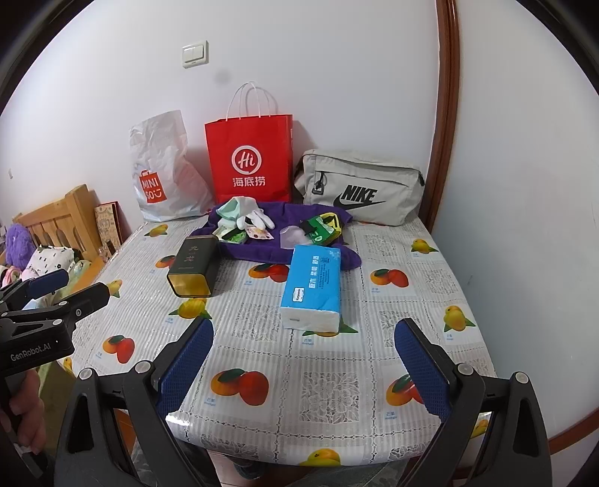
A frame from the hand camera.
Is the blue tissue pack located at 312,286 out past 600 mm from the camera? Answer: No.
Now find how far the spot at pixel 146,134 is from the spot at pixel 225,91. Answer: I'd say 283 mm.
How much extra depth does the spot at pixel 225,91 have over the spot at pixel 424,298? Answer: It's 145 mm deeper.
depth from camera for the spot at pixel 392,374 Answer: 287 mm from the camera.
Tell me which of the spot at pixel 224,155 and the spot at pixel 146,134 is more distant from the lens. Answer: That would be the spot at pixel 224,155.
